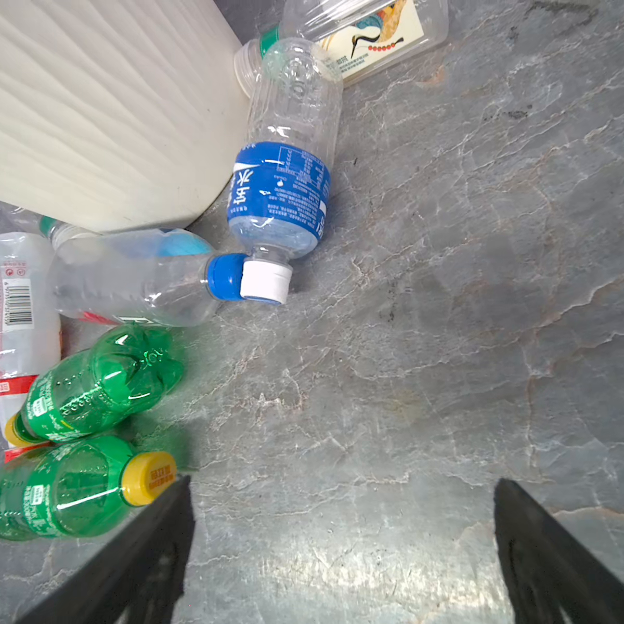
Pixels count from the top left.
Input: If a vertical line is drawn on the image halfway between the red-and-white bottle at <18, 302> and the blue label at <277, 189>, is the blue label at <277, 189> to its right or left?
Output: Right.
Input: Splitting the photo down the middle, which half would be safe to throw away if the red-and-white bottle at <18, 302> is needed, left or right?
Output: Right.
